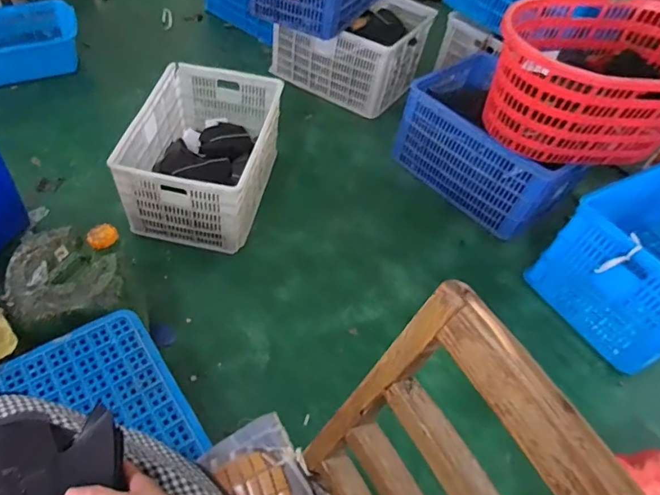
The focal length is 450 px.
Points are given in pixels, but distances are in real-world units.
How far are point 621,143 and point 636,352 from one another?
1.976 feet

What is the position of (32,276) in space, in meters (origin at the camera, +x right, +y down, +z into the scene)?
(-0.688, 0.065, 0.953)

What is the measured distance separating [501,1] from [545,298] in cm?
127.0

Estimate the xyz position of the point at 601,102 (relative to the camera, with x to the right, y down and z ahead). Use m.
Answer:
(0.701, -0.374, 1.388)

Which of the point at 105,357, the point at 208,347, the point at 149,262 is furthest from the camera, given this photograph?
the point at 149,262

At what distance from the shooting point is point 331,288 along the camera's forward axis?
59.82 inches

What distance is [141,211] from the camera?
4.695 feet

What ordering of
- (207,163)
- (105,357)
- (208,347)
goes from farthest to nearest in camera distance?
1. (207,163)
2. (208,347)
3. (105,357)

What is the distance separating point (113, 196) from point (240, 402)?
93.6cm

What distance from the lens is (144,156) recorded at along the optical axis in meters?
1.551

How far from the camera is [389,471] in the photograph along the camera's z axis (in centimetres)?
49.6

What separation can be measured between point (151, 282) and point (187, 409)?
2.055 ft

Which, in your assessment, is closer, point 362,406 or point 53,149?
point 362,406

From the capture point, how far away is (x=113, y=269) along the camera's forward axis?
1.015 meters

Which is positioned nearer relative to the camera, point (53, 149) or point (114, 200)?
point (114, 200)

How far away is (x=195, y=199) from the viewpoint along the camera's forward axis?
1370 mm

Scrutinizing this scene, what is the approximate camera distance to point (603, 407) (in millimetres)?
1383

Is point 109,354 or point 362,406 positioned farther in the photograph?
point 109,354

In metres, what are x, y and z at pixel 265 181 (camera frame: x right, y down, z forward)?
(-0.252, -0.243, 1.721)

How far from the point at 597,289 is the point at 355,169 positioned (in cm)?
91.6

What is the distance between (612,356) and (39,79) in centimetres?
258.6

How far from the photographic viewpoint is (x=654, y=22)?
5.529 ft

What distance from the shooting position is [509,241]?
178.6 cm
